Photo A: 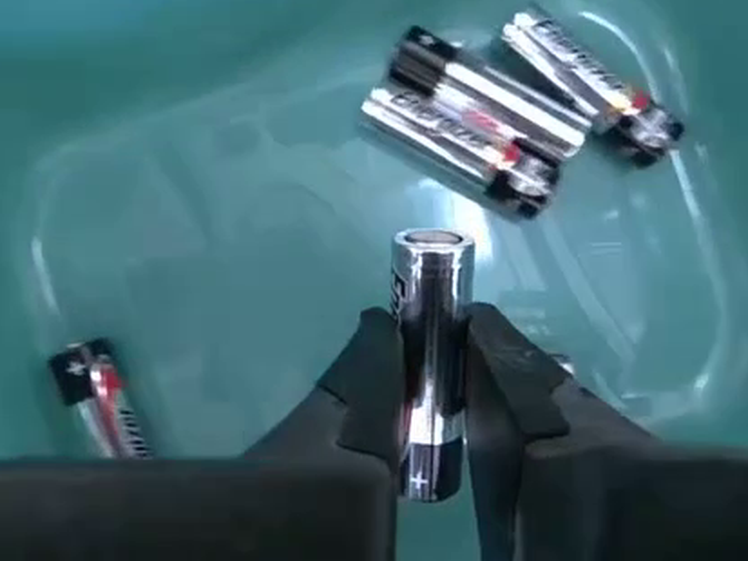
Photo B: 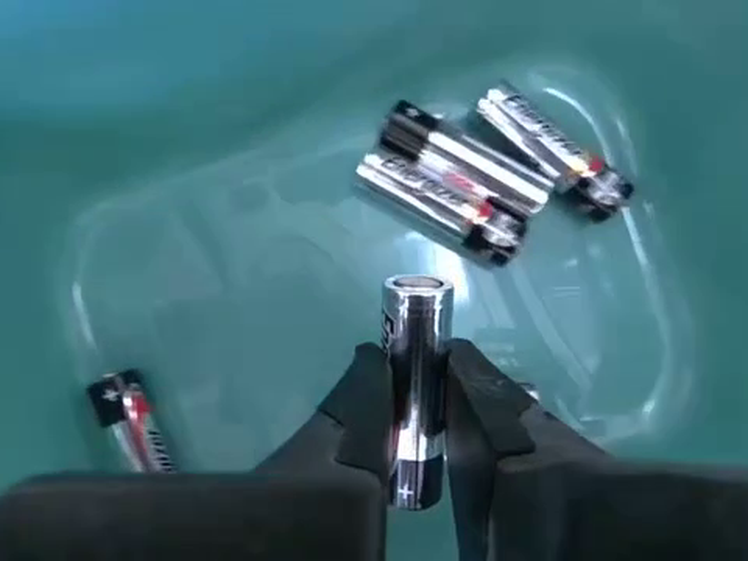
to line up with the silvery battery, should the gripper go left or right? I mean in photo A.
right
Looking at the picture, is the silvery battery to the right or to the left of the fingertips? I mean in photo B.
right
